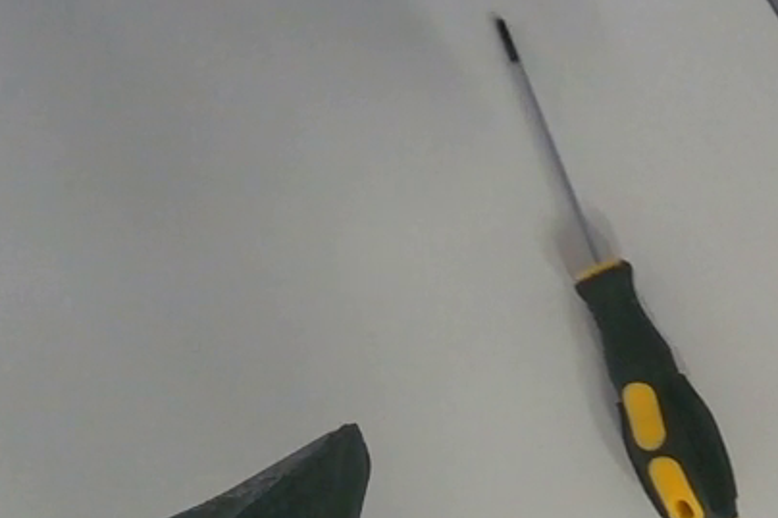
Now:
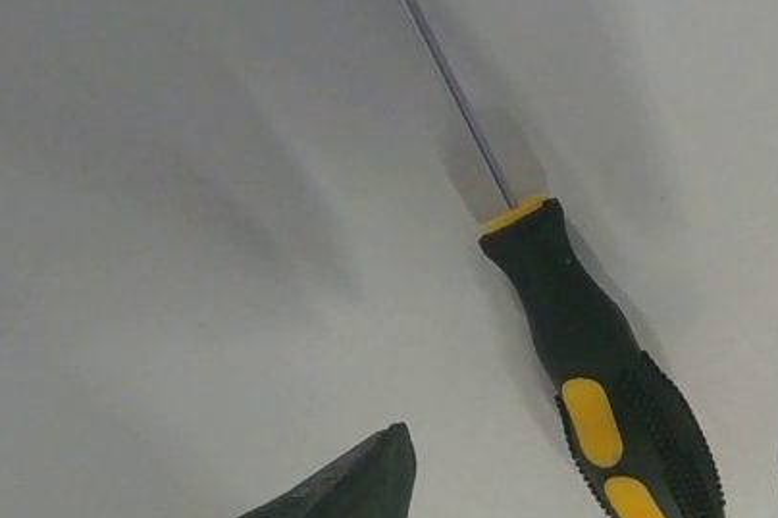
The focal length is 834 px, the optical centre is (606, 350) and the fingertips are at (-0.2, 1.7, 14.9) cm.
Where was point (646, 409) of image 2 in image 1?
[683, 410]
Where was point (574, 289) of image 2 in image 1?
[637, 323]
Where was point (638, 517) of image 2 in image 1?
[672, 491]
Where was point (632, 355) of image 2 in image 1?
[674, 375]
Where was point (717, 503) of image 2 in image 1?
[731, 494]
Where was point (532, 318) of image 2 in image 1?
[605, 339]
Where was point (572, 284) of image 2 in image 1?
[636, 319]
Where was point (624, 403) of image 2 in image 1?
[668, 404]
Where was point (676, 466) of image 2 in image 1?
[704, 456]
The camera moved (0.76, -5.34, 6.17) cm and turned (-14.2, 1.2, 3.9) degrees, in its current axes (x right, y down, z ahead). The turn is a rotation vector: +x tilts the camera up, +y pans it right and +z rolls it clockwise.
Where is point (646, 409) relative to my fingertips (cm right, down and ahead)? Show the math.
Same point in image 1: (683, 410)
Lens distortion: small
Corrected for the turn = (683, 410) rotated by (14.2, -1.2, -3.9) degrees = (663, 197)
Disparity in y = 197 - 409 = -212 px
Pixels from centre = 197 - 350 = -153 px
Depth = (focal length × move down - pixels from centre × move ahead) / disparity = (834 × (-5.34) - (-153) × 6.17) / (-212) = (-4453.56 - (-944.01)) / (-212) = -3509.55 / (-212) = 16.6 cm
Right of the camera = (x - centre x) × depth / focal length = (646 - 606) × 16.6 / 834 = 0.8 cm
Down from the camera = (y - centre y) × depth / focal length = (409 - 350) × 16.6 / 834 = 1.2 cm
From the fingertips = (right, down, depth) - fingertips = (0.8, 1.2, 16.6) - (-0.2, 1.7, 14.9) = (1.0, -0.5, 1.7) cm
Between the fingers? maybe
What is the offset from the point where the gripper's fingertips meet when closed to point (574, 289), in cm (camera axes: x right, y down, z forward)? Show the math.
Same point in image 1: (637, 323)
Lens distortion: small
Corrected for the turn = (637, 323) rotated by (14.2, -1.2, -3.9) degrees = (611, 109)
Disparity in y = 109 - 289 = -180 px
Pixels from centre = 109 - 350 = -241 px
Depth = (focal length × move down - pixels from centre × move ahead) / disparity = (834 × (-5.34) - (-241) × 6.17) / (-180) = (-4453.56 - (-1486.97)) / (-180) = -2966.59 / (-180) = 16.5 cm
Right of the camera = (x - centre x) × depth / focal length = (574 - 606) × 16.5 / 834 = -0.6 cm
Down from the camera = (y - centre y) × depth / focal length = (289 - 350) × 16.5 / 834 = -1.2 cm
From the fingertips = (right, down, depth) - fingertips = (-0.6, -1.2, 16.5) - (-0.2, 1.7, 14.9) = (-0.4, -2.9, 1.6) cm
Between the fingers? no
